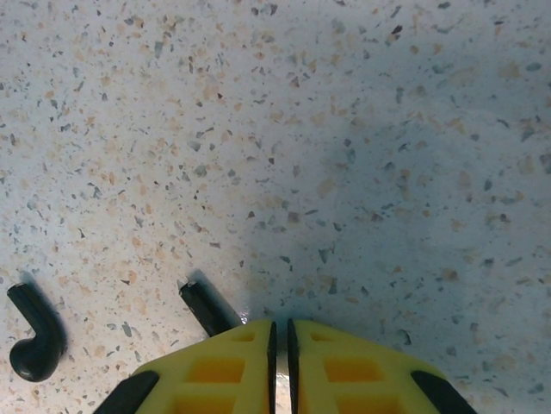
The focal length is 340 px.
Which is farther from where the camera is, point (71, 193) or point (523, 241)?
point (71, 193)

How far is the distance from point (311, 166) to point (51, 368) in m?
0.108

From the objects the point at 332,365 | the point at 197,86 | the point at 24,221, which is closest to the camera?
the point at 332,365

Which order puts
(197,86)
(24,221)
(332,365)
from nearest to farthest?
(332,365) → (197,86) → (24,221)

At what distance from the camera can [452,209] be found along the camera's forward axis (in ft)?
0.259

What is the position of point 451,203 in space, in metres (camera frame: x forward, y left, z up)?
(0.079, -0.041, 0.002)

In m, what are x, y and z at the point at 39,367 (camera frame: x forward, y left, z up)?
(0.108, 0.077, -0.051)

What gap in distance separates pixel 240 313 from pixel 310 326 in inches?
0.94

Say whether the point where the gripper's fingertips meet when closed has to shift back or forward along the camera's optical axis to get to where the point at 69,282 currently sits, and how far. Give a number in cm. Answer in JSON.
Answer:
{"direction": "forward", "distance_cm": 1.9}

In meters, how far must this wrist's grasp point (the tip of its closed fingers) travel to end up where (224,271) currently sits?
0.024

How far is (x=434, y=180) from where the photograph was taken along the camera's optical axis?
79 mm

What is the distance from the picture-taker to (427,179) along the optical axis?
80 millimetres

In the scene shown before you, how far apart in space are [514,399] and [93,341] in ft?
0.406

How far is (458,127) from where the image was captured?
7.7 centimetres

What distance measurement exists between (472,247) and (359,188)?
0.097ft

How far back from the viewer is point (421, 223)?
8.1 cm

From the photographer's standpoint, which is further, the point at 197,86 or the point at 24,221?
the point at 24,221

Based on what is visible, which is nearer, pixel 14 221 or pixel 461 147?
pixel 461 147

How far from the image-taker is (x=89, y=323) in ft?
0.368

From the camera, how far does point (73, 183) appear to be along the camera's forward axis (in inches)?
4.19

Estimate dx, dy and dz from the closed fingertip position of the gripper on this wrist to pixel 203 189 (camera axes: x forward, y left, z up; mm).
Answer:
(2, 22, 41)

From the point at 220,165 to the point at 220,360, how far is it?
0.049 meters

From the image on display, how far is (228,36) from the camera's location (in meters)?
0.087

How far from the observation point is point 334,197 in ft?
0.282

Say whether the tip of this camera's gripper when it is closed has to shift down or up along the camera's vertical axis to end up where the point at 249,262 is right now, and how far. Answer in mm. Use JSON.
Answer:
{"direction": "up", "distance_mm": 20}

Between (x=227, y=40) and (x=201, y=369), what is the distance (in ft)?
0.260

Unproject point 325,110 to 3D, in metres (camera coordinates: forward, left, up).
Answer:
(0.084, -0.012, 0.025)
